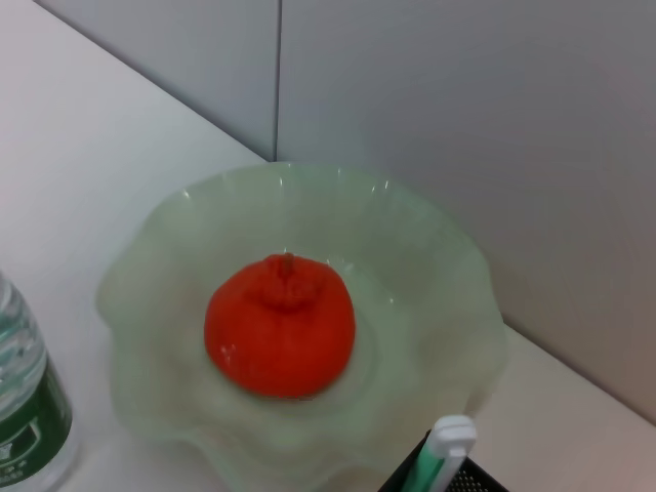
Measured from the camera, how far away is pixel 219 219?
1.270ft

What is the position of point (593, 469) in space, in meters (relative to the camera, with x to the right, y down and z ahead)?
(0.144, 0.124, 0.349)

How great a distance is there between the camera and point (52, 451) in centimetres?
28.9

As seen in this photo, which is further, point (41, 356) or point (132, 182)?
point (132, 182)

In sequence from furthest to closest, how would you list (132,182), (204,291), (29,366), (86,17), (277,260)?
(86,17)
(132,182)
(204,291)
(277,260)
(29,366)

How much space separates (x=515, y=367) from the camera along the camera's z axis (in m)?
0.389

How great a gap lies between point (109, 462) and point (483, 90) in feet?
0.906

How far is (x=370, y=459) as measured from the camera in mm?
313

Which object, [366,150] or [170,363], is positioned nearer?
[170,363]

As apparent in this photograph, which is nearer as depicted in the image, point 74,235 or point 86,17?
point 74,235

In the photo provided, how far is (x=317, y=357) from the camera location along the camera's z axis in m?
0.331

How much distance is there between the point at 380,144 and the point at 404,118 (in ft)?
0.103

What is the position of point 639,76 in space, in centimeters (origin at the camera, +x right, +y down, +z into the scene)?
(13.4, -7.5, 27.6)

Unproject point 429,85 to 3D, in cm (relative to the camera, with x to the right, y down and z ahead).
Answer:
(5.4, -9.2, 35.5)

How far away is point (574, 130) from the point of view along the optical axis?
1.022ft

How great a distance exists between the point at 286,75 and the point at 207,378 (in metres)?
0.213

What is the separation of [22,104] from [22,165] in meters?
0.077

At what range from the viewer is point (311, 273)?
33.0cm

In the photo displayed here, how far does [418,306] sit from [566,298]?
8.7 cm

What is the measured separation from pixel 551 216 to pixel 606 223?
0.030 metres

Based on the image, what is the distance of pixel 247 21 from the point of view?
0.427 metres

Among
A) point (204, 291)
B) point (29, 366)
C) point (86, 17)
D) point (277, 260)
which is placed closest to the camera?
point (29, 366)

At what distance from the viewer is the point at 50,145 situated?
0.479 metres
